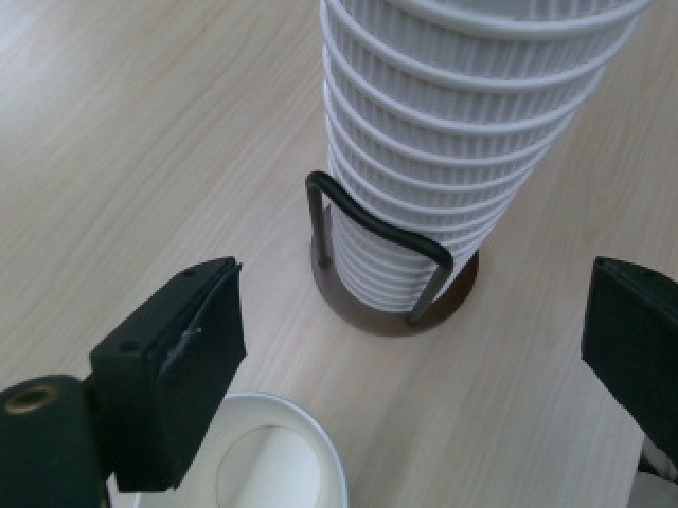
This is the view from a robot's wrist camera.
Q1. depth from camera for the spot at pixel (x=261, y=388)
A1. 27.2 cm

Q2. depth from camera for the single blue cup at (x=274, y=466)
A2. 25.7 cm

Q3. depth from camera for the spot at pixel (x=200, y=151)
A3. 32.8 cm

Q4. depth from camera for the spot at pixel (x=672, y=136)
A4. 34.5 cm

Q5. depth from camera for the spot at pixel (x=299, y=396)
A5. 27.1 cm

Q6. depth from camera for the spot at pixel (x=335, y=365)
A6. 27.8 cm

